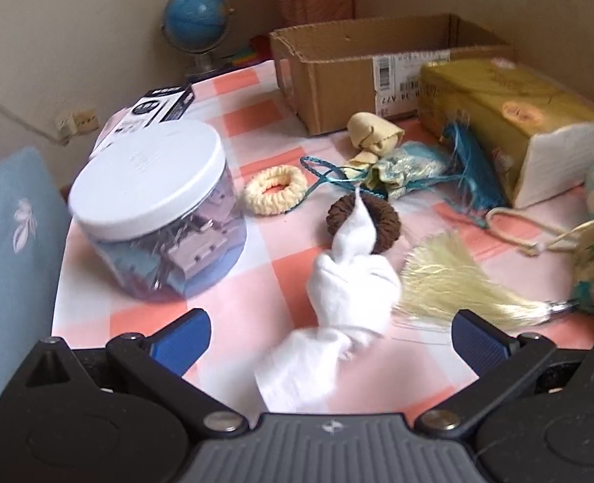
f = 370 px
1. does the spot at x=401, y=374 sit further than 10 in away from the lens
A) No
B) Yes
A) No
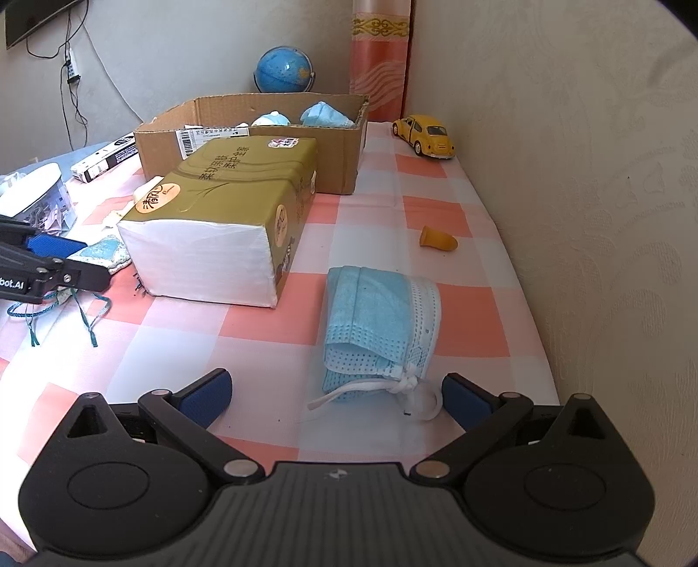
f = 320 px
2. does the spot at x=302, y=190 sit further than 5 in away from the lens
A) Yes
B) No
A) Yes
